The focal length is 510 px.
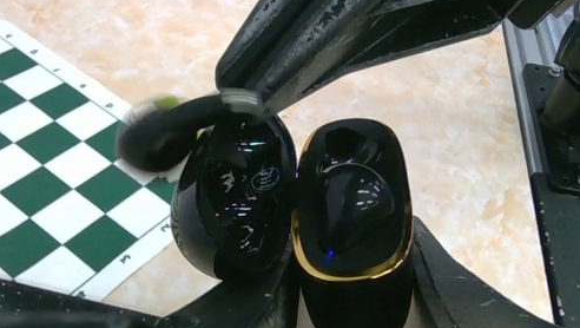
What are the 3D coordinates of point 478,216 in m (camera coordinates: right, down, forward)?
(0.169, 0.047, 0.440)

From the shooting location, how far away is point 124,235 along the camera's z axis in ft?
1.32

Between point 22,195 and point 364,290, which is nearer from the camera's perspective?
point 364,290

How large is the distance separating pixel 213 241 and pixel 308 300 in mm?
22

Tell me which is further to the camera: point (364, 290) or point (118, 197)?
point (118, 197)

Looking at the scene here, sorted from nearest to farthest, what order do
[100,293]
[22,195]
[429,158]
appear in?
1. [100,293]
2. [22,195]
3. [429,158]

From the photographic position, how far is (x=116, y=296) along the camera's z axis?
37.1 centimetres

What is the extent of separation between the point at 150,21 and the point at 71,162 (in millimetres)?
215

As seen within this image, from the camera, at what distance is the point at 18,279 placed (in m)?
0.37

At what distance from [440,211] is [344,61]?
13.55 inches

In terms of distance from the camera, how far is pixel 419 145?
494 mm

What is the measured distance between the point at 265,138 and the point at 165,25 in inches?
20.80

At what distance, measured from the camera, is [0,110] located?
0.48m

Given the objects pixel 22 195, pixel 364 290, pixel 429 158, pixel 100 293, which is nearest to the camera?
pixel 364 290

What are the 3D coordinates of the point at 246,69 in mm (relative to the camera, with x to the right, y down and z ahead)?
(-9, -20, 110)

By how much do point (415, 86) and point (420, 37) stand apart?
43.7 cm

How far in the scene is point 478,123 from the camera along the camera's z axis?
52.4cm

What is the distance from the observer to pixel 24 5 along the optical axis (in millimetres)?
589

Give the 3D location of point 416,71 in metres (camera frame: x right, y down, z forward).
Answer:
(0.147, -0.107, 0.574)

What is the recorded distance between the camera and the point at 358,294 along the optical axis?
87mm

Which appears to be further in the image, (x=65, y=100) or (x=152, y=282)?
(x=65, y=100)

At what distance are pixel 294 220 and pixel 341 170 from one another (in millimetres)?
13

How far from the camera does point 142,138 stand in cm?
10.3
